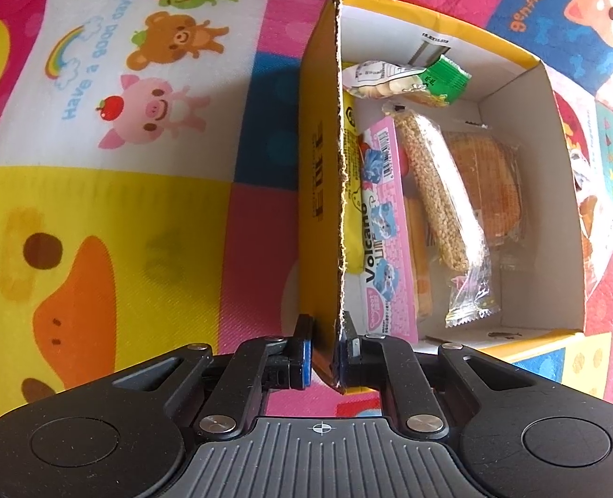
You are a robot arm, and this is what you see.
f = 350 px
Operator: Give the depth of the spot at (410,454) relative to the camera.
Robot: 5.1 centimetres from the camera.
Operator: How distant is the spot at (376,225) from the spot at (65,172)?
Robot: It's about 18.6 centimetres.
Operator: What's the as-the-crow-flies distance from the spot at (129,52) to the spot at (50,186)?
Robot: Looks like 10.4 centimetres.
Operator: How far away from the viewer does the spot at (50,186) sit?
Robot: The camera is 17.0 centimetres from the spot at (50,186).
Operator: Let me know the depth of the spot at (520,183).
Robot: I'd estimate 19.6 centimetres.
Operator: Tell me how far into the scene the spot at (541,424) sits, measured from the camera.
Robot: Somewhere near 5.2 centimetres.
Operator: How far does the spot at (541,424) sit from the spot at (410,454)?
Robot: ~2.9 centimetres
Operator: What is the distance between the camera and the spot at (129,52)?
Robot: Looks like 19.0 centimetres.
